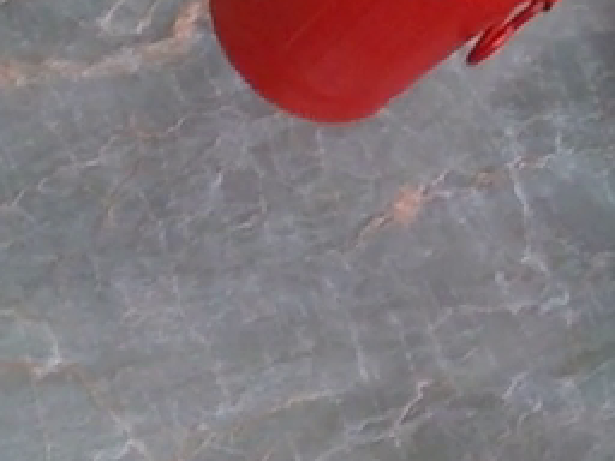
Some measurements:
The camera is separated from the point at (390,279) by 37.2 centimeters.
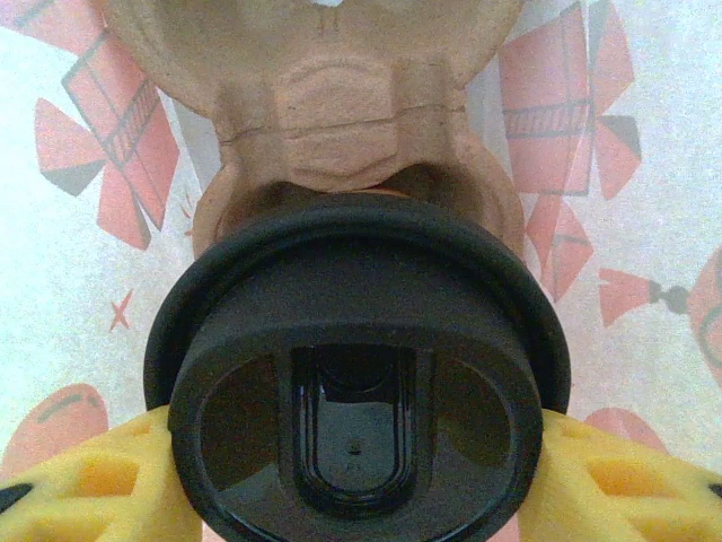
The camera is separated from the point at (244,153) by 12.1 centimeters.
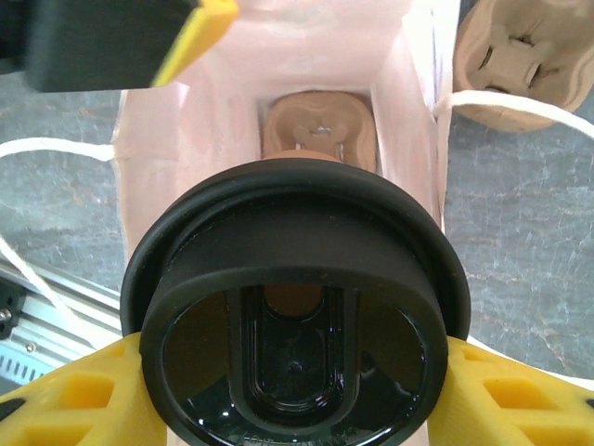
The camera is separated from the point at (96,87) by 11.4 centimeters.
